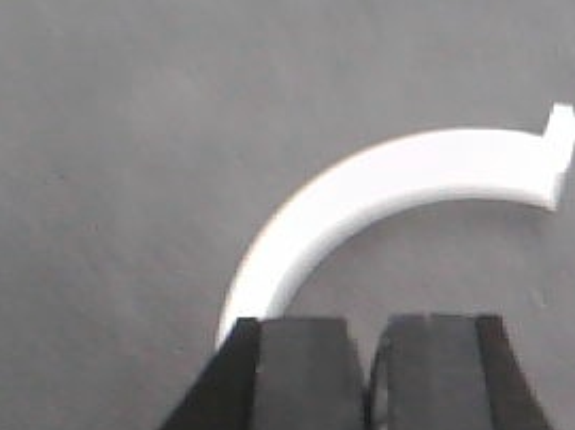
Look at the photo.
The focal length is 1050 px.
Relative to the camera, point x=337, y=92 sits at a depth of 41.3 centimeters.
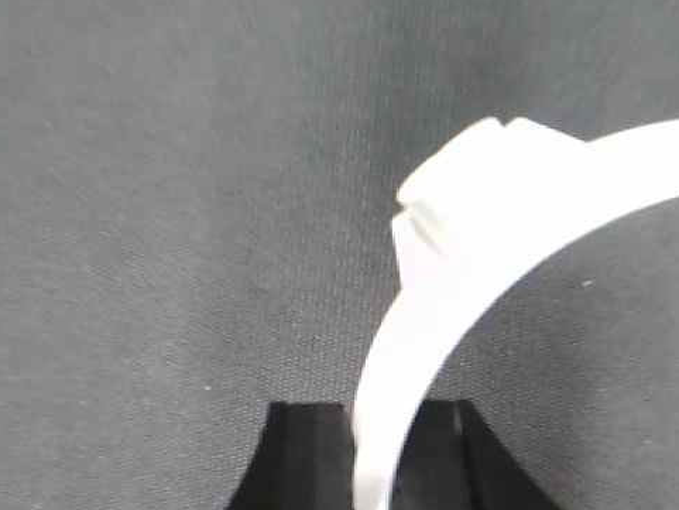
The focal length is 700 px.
Relative to the camera, point x=381, y=33 sits at a depth of 27.5 centimeters.
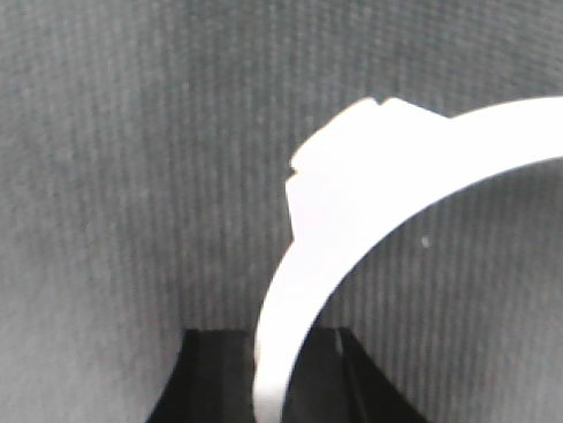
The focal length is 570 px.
Relative to the camera, point x=221, y=125 sits at a depth of 11.7 centimeters.
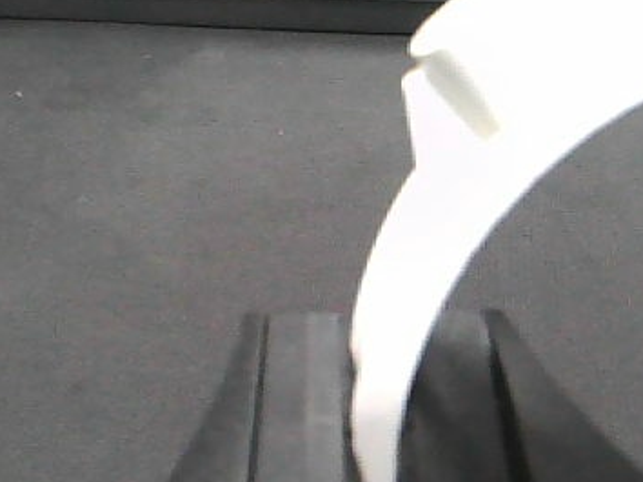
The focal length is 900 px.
Relative to the camera, point x=538, y=57 sits at a depth of 9.8 centimeters.
